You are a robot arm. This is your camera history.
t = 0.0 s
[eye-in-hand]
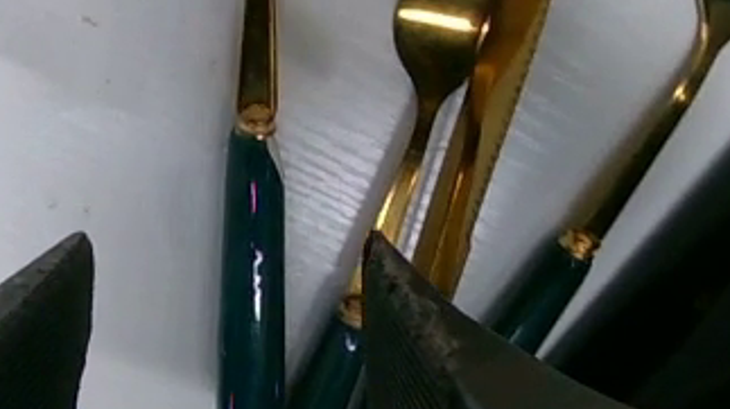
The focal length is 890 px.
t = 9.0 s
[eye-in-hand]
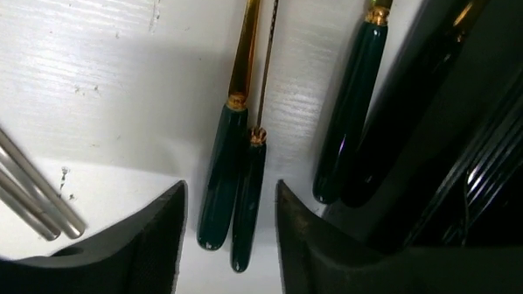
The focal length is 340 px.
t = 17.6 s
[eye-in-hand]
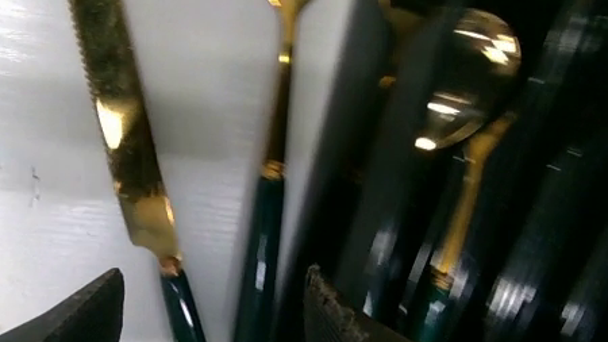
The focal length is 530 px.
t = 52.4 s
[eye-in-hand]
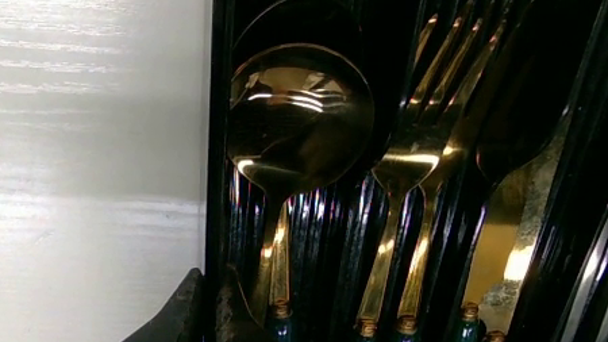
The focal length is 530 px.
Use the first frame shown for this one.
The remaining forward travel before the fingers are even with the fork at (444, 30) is four centimetres.
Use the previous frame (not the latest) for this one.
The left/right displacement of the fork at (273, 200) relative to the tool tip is two centimetres to the right.
